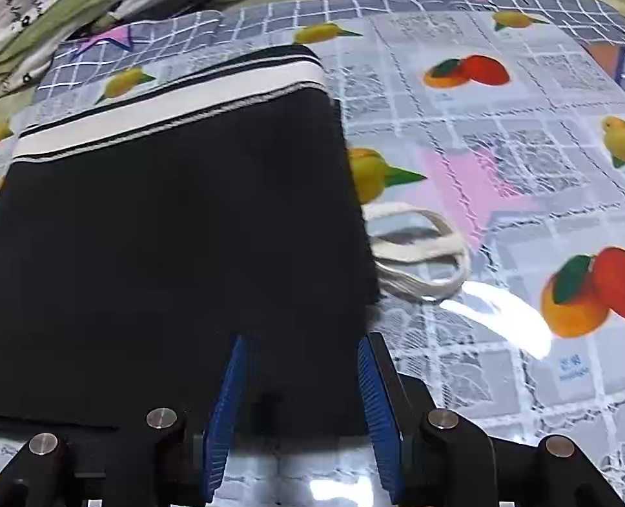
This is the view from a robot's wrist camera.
the surface at (529, 156) distance from the surface at (613, 161): 8 centimetres
black pants pixel: (162, 242)
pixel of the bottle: no bottle visible
the surface at (347, 386) z distance from camera: 15 centimetres
camera depth of the white drawstring: 21 centimetres
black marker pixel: no black marker in this image
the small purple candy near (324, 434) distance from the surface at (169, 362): not in view
